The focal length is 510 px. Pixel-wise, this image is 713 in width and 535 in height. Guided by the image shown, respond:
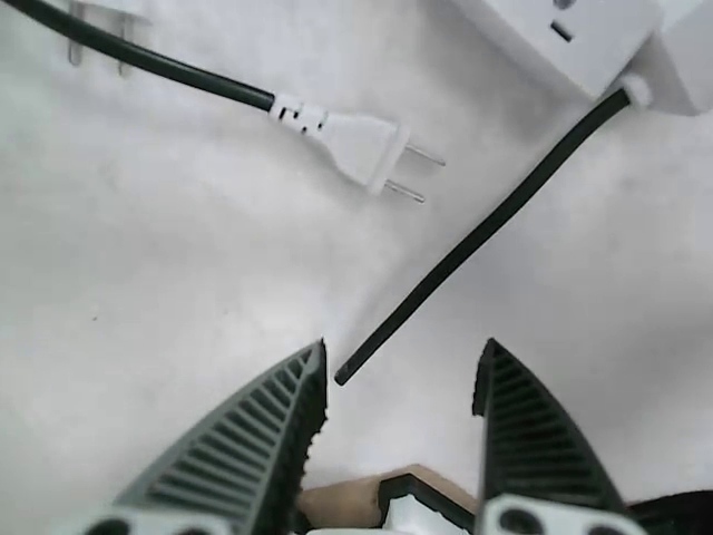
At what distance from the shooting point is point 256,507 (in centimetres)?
8.0

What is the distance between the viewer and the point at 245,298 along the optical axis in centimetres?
16.5

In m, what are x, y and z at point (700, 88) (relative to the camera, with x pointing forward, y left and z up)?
(0.130, -0.091, 0.044)

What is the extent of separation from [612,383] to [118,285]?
0.17m

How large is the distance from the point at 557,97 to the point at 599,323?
0.258ft

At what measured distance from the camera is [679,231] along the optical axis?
15.6cm

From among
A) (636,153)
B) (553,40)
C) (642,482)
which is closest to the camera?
(553,40)

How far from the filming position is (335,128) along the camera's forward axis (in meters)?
0.13

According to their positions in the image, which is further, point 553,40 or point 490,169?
point 490,169

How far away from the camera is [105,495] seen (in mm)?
203

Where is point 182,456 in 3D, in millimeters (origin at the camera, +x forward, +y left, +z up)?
(91, 29, -35)

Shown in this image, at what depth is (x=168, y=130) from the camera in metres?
0.14

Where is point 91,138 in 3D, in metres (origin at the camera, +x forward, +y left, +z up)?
(0.145, 0.072, 0.035)

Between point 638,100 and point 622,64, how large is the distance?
16mm

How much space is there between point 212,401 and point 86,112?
0.10m

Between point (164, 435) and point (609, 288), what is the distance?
164 mm

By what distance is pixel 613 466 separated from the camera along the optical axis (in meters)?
0.20

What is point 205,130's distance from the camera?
143 millimetres

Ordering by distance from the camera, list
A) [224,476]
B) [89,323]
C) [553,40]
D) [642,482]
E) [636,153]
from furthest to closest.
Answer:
[642,482] → [89,323] → [636,153] → [553,40] → [224,476]

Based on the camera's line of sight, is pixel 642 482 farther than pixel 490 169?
Yes

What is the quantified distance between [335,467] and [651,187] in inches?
5.69

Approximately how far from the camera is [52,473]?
7.78 inches

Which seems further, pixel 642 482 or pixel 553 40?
pixel 642 482
